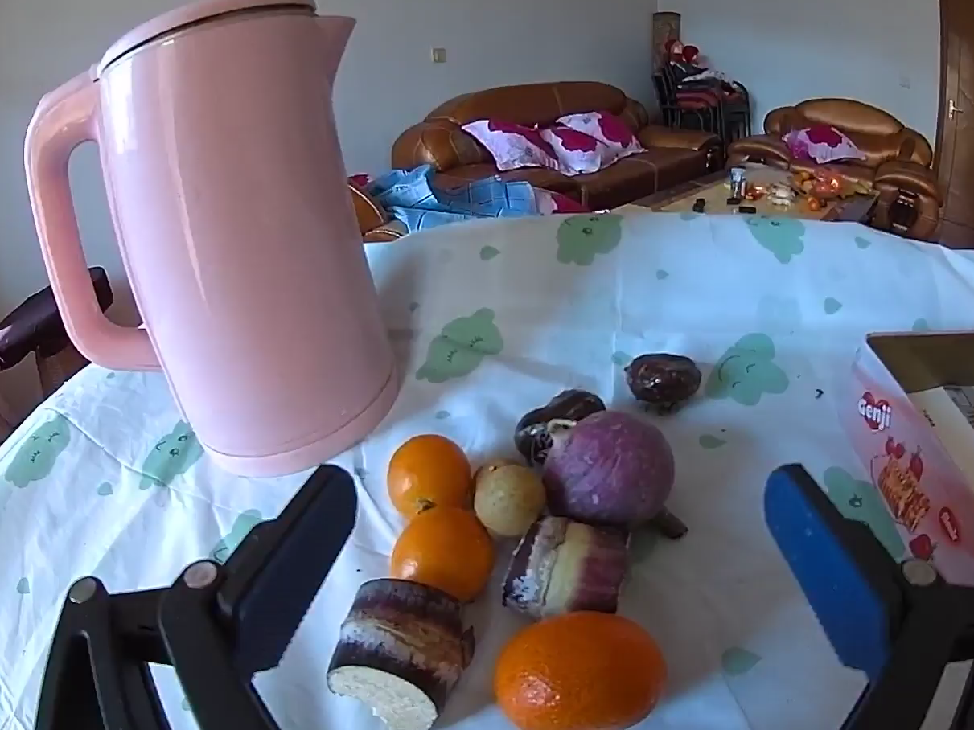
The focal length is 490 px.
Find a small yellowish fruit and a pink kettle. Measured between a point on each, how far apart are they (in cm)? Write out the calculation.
Small yellowish fruit: pixel (509, 498), depth ~ 16.2 cm
Pink kettle: pixel (252, 237), depth ~ 18.3 cm
Difference in the image plane ~ 15.3 cm
Depth difference = 18.3 - 16.2 = 2.1 cm
Total distance = sqrt(difference in the image plane**2 + depth difference**2) = sqrt(15.3**2 + 2.1**2) = 15.4 cm
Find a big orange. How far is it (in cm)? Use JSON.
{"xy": [579, 675], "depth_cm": 10.1}
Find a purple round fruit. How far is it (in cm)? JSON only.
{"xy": [610, 468], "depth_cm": 16.4}
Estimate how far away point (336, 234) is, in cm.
22.4
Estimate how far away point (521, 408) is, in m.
0.26
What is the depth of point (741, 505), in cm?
19.5
